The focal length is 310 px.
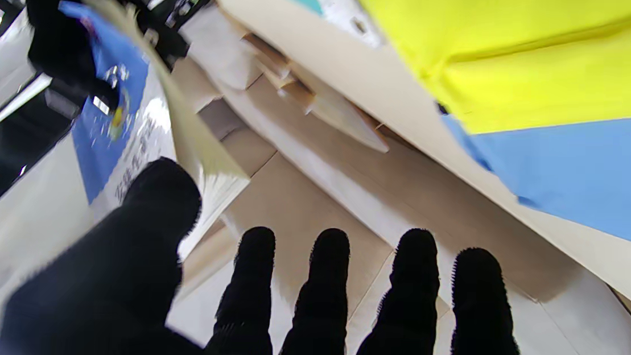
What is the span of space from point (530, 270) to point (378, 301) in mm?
244

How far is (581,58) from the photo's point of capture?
0.543 ft

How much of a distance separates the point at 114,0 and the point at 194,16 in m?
0.889

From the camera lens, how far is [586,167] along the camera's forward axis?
21.2 centimetres

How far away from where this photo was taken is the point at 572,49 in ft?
0.544

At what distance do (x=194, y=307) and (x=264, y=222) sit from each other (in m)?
0.221

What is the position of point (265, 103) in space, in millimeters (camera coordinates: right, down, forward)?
(-137, -202, 854)

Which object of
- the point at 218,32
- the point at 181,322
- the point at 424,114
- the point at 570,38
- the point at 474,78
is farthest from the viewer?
the point at 218,32

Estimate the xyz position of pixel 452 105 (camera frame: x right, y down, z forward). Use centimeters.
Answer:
(11.1, -5.8, 25.3)

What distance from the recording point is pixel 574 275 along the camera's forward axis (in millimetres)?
462

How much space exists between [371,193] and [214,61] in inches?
26.62

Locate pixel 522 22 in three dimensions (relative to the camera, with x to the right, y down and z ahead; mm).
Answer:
(116, -87, 175)

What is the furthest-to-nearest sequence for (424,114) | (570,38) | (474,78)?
1. (424,114)
2. (474,78)
3. (570,38)

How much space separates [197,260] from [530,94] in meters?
0.657

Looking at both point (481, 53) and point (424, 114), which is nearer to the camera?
point (481, 53)

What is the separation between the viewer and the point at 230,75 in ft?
3.075

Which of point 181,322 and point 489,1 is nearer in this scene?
point 489,1

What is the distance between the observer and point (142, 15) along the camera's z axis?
0.909 ft

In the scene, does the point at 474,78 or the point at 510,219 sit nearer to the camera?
the point at 474,78

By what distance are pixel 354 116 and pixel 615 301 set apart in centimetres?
54.0

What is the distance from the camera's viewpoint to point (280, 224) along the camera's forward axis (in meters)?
0.671

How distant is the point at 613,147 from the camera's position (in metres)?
0.187

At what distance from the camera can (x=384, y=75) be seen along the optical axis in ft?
1.553
